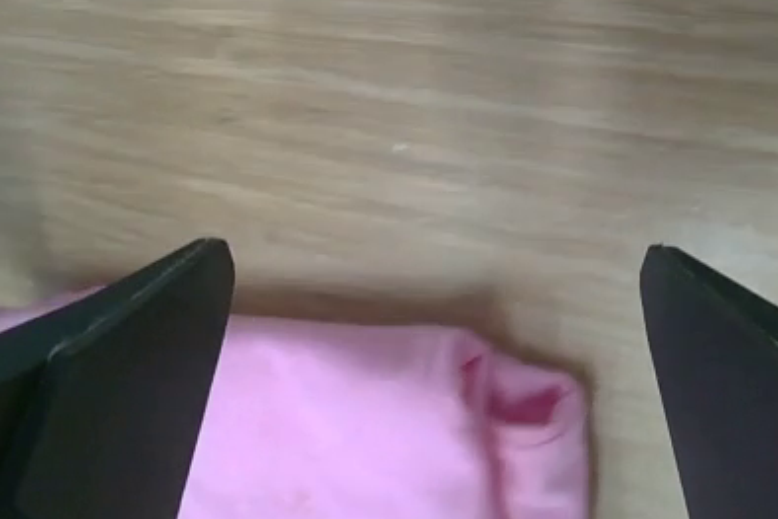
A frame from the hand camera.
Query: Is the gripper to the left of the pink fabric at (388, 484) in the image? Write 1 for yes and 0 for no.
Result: 0
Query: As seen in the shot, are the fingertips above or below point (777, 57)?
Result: below
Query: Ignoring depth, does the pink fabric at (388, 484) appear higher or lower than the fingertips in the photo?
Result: lower
